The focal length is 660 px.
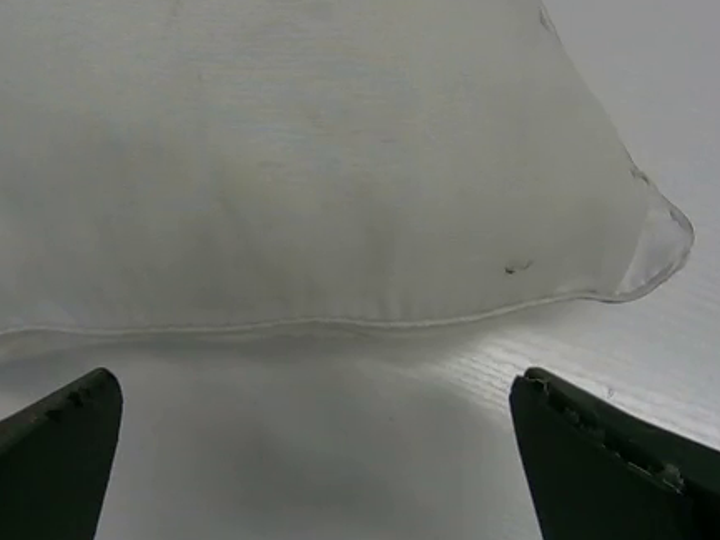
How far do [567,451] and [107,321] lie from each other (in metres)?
0.23

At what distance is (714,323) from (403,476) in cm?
14.1

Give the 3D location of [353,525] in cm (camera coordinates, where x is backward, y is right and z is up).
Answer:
(-27.8, -0.3, -10.9)

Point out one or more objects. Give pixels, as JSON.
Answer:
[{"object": "pillow", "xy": [202, 97]}]

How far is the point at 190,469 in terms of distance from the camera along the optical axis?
288mm

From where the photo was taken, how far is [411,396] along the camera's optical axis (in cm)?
28.5

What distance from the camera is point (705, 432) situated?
0.27 metres

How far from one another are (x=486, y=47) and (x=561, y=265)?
0.10 meters

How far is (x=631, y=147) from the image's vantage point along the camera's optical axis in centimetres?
28.7

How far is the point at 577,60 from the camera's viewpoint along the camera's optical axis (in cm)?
29.9

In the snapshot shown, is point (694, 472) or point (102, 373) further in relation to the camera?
point (102, 373)

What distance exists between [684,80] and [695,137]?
0.086ft

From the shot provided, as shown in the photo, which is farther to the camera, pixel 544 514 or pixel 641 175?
pixel 641 175

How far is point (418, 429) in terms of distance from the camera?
0.926 feet

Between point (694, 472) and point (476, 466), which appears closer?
point (694, 472)

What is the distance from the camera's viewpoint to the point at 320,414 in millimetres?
287

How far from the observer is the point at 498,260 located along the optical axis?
27.2 centimetres

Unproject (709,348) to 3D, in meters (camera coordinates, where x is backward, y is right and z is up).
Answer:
(-0.271, 0.140, -0.032)
